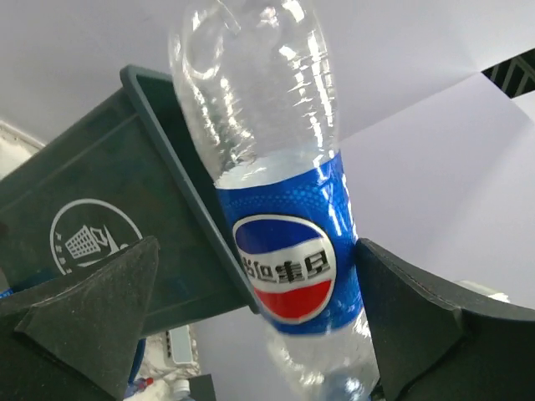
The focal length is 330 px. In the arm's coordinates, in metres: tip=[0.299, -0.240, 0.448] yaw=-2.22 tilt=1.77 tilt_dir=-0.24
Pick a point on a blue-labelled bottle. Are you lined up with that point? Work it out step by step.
Blue-labelled bottle: at (290, 213)
Where the gripper would land if lowered vertically: (255, 246)
Gap right in the image: about -0.011 m (measured in the arm's xy plane; from this camera angle, the point appears right of the landing spot)
Gap up in the image: about -0.008 m (measured in the arm's xy plane; from this camera angle, the point appears above the landing spot)
Image right, in the arm's axes = (cos(yaw), sin(yaw)) = (cos(-2.22), sin(-2.22)) = (-0.605, -0.797)
Image up, in the arm's axes = (-sin(yaw), cos(yaw)) = (0.797, -0.605)
Move = gap right * image right + gap up * image up = -0.011 * (-0.605, -0.797) + (-0.008) * (0.797, -0.605) = (0.000, 0.014) m
Goal = tip + move = (0.299, -0.240) + (0.000, 0.014) = (0.299, -0.226) m
Distance to move = sqrt(0.000^2 + 0.014^2) = 0.014 m
Lined up (within 0.02 m)? 0.014 < 0.02, so yes
